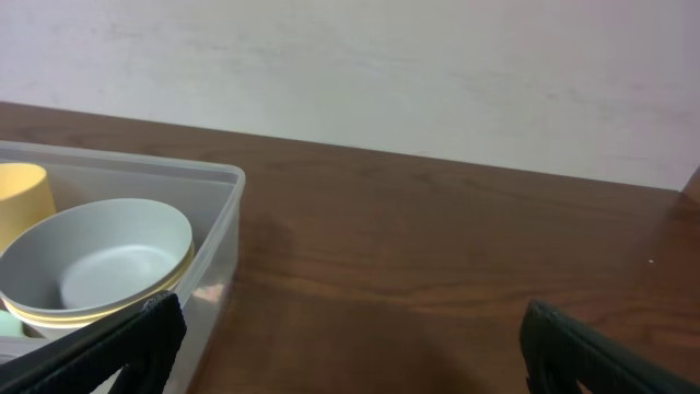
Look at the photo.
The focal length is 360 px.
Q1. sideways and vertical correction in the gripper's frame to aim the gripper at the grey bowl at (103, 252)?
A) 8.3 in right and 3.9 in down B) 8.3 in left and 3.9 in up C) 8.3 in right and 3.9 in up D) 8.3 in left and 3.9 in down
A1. D

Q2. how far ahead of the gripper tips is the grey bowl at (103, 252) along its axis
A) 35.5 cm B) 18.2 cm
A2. B

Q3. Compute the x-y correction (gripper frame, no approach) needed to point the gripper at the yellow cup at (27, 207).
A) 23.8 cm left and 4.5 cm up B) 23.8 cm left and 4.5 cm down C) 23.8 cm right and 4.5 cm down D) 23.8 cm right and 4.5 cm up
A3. B

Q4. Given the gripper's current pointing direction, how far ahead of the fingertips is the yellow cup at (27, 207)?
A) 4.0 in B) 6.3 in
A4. B

